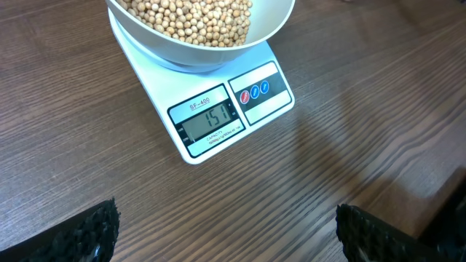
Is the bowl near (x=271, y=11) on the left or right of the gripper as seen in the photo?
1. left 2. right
2

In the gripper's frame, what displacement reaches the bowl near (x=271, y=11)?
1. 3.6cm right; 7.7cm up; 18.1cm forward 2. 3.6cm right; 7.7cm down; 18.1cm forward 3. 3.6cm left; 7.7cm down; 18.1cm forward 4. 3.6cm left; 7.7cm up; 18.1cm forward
1

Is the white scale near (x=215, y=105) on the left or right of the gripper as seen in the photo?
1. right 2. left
2

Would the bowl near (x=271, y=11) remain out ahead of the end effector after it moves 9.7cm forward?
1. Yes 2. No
1

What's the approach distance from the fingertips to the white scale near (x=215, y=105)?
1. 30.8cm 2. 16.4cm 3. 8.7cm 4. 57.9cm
2

